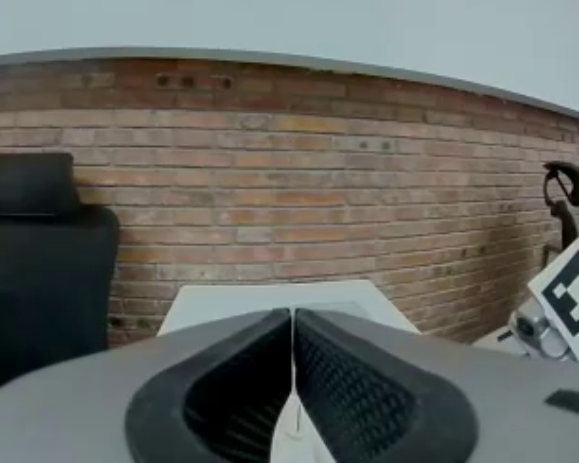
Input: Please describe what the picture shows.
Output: The picture shows a gripper's view of a white surface in front of a brick wall, with a black chair at the left and a partly visible black-and-white marker at the right.
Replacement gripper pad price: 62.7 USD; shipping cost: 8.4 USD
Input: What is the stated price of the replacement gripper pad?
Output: 62.7 USD
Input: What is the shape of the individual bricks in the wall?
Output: Rectangular
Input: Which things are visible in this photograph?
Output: A brick wall, a black chair, a white surface, a black-and-white patterned marker and the dark fingers of a gripper are visible.
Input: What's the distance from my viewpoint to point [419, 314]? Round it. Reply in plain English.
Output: About 110 centimeters from the camera.
